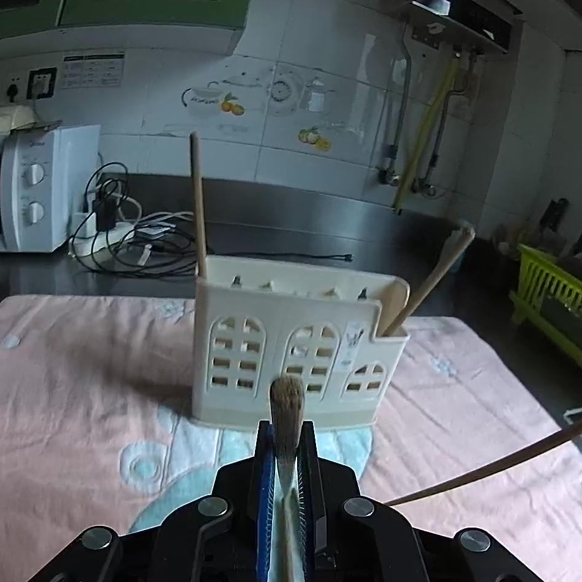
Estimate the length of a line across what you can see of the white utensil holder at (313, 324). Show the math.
Physical size ~ 18.6 cm
Edge pixels: (194, 341), (402, 352)
Size in pixels = sqrt((402 - 194)**2 + (352 - 341)**2) = 208 px
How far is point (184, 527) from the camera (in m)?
0.072
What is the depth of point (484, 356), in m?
0.569
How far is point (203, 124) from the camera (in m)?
0.871
